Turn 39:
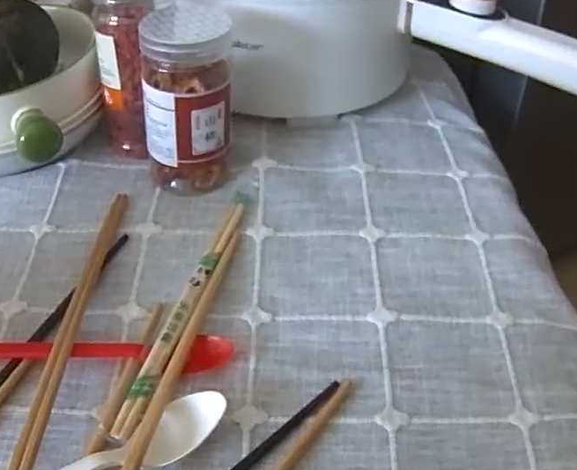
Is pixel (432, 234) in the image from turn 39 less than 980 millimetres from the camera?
Yes
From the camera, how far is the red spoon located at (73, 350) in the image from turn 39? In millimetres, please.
329 millimetres
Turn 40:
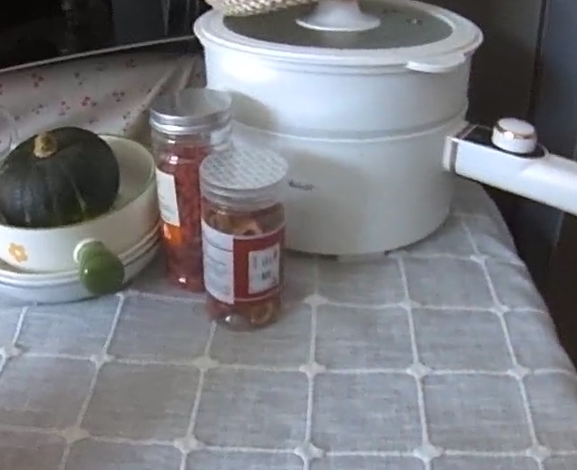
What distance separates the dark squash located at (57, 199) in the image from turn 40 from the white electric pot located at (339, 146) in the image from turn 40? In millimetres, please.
213 millimetres
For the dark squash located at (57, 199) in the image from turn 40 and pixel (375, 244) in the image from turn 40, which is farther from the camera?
Pixel (375, 244) in the image from turn 40
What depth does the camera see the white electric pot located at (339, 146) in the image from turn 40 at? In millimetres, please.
475 millimetres
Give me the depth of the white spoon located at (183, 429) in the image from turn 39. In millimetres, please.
301 millimetres
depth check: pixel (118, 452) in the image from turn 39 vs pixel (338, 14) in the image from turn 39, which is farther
Pixel (338, 14) in the image from turn 39
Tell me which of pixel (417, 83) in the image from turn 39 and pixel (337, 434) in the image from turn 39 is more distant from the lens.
Pixel (417, 83) in the image from turn 39
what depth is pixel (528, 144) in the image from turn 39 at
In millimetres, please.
660 millimetres
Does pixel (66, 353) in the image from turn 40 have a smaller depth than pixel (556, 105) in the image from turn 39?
Yes
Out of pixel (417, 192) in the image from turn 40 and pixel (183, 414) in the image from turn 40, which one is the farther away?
Pixel (417, 192) in the image from turn 40
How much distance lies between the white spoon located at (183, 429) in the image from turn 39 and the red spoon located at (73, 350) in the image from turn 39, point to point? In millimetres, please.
78 millimetres
